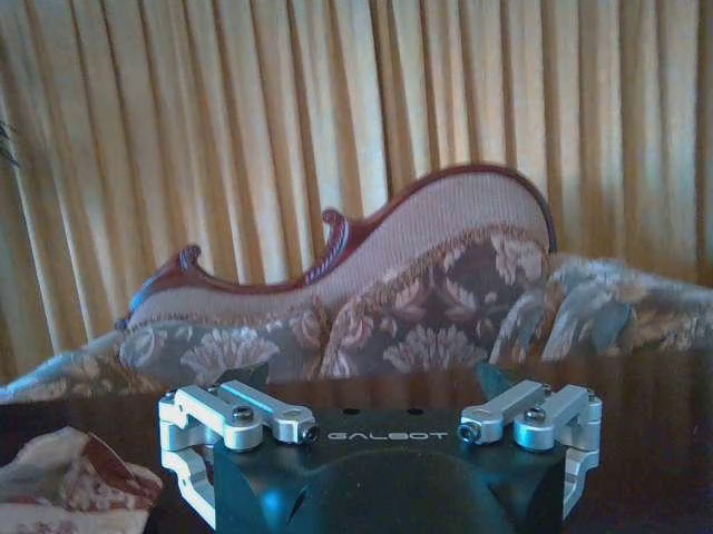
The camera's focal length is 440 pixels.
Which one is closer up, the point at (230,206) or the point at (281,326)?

point at (281,326)

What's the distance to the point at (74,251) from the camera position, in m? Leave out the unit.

2.2

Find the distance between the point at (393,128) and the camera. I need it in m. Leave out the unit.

2.1

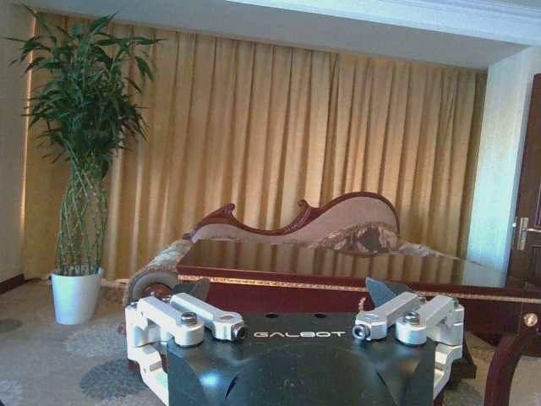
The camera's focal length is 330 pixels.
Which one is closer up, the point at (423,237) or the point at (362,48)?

point at (362,48)

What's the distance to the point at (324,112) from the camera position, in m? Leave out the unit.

3.1

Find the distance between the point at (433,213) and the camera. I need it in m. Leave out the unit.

3.3

